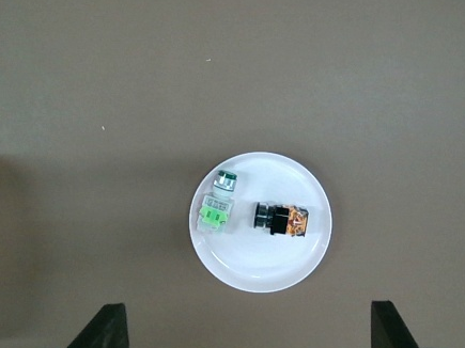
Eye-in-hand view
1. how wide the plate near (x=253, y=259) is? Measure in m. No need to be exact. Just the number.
0.18
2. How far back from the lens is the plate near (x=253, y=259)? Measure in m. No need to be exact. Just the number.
0.55
